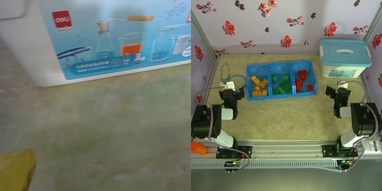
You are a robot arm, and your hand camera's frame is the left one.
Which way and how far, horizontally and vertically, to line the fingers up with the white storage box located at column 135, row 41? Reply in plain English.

Needs 2.6 centimetres to the right and 4.6 centimetres up to point at the white storage box located at column 135, row 41.

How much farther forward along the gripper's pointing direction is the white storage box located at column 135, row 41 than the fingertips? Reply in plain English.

About 12.4 centimetres.

